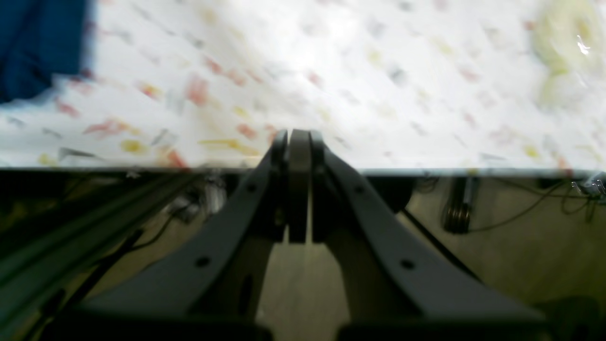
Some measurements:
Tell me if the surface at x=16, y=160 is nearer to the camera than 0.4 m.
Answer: yes
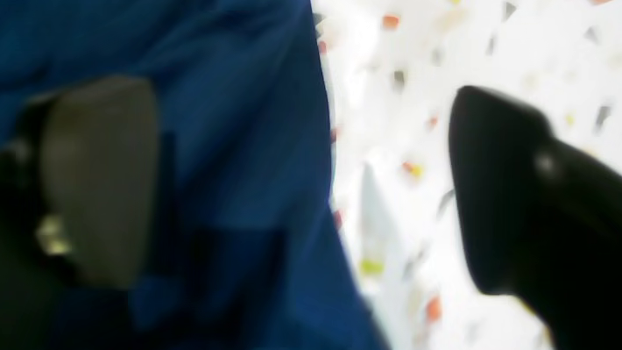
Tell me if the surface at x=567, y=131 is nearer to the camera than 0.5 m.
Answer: yes
